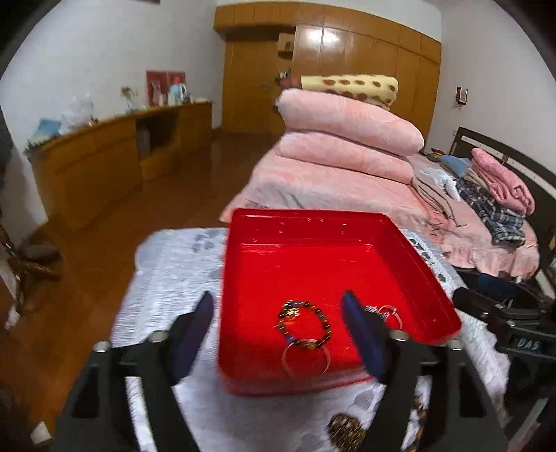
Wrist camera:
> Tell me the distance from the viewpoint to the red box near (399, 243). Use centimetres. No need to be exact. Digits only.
29
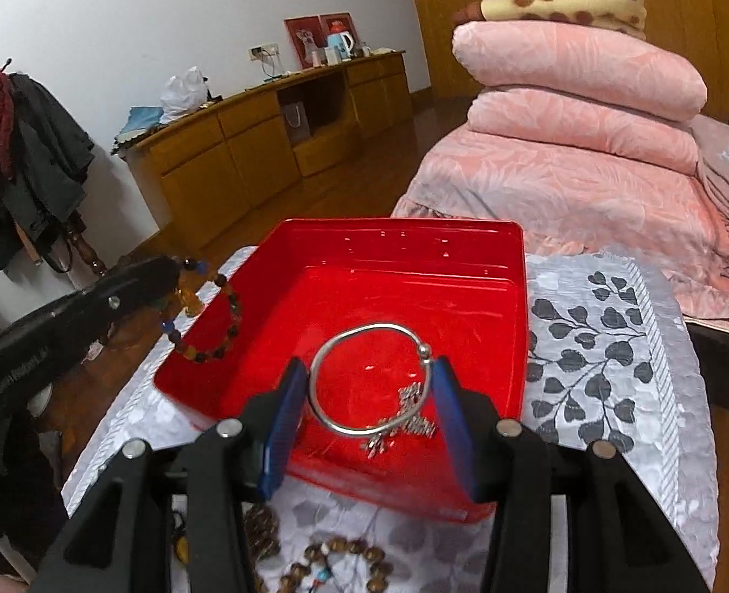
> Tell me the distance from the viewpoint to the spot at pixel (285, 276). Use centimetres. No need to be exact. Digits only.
36
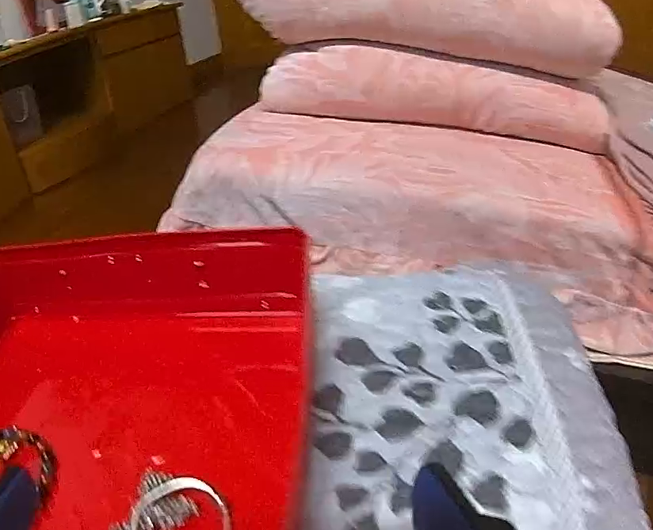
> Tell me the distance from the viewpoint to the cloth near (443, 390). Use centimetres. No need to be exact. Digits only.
27
